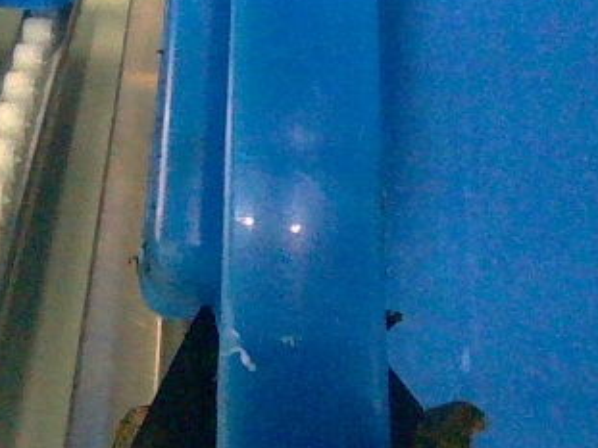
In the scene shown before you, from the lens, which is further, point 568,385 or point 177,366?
point 568,385

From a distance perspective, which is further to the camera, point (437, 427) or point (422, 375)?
point (422, 375)

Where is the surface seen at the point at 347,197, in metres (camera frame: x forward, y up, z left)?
(0.072, 0.003, -0.004)

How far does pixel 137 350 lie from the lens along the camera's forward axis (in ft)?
1.216

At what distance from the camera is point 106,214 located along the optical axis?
0.422 metres

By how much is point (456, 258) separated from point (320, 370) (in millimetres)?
176

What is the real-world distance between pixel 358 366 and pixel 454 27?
0.209 m

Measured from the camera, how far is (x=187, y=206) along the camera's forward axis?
0.086 metres

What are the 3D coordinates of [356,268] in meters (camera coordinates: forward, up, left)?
(0.071, -0.004, -0.005)

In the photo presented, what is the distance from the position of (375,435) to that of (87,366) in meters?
0.318

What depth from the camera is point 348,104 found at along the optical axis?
0.072m

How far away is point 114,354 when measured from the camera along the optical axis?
0.369 meters

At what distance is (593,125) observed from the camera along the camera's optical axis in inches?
10.21

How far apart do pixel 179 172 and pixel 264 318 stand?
26mm

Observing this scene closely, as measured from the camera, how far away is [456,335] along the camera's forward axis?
0.768 feet

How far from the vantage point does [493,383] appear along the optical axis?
0.232 metres

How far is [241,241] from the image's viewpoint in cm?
7.1

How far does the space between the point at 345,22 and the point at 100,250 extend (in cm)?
35.1

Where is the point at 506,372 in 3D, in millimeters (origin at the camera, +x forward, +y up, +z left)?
(233, -41, -58)

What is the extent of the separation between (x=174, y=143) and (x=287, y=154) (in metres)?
0.024

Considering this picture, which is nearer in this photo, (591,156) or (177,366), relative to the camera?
(177,366)
